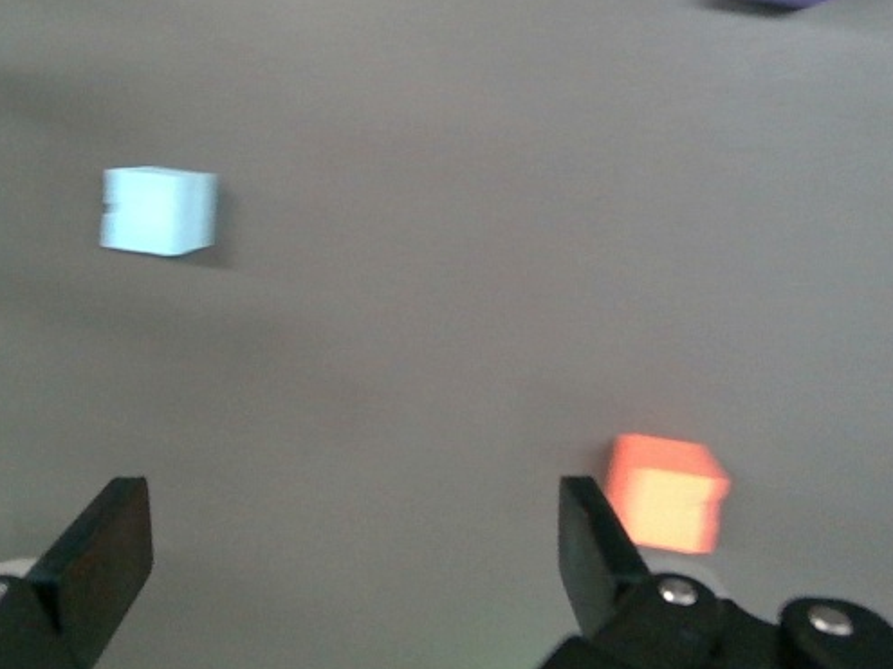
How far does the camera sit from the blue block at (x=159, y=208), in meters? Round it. Roughly 0.55 meters.
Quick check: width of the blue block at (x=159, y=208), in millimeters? Best guess: 85 millimeters.
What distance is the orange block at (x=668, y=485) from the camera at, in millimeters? 519 millimeters or so.
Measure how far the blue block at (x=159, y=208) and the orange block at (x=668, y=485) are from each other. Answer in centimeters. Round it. Around 44 centimeters.
